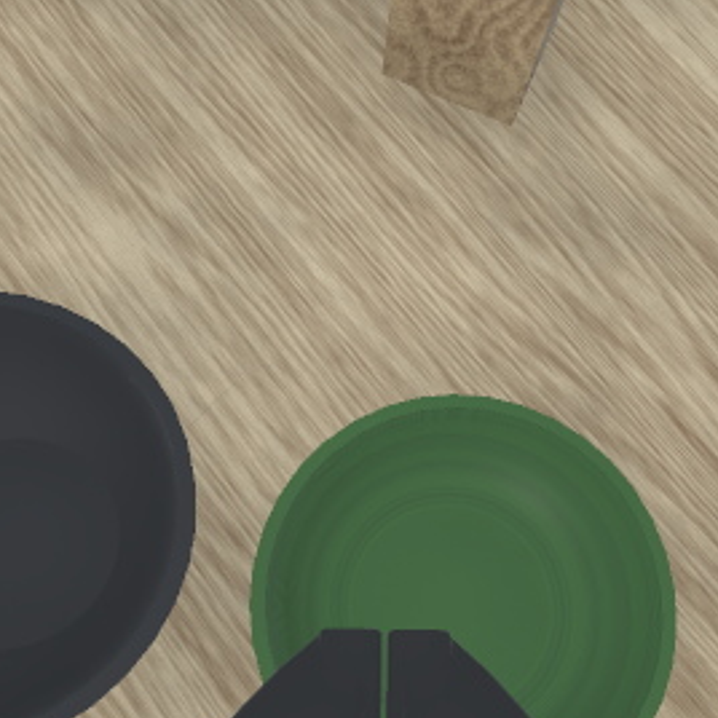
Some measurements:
farther from camera: the spot at pixel <234, 186> than the bowl near <480, 563>? Answer: Yes.
Tell which is farther away: the spot at pixel <312, 440> or the spot at pixel <196, 1>. Answer: spot at pixel <196, 1>
For this image, is the spot at pixel <518, 186> less than 100 mm away from the camera? Answer: No.
camera to the spot at pixel <146, 167> distance pls
Measure in mm. Answer: 215
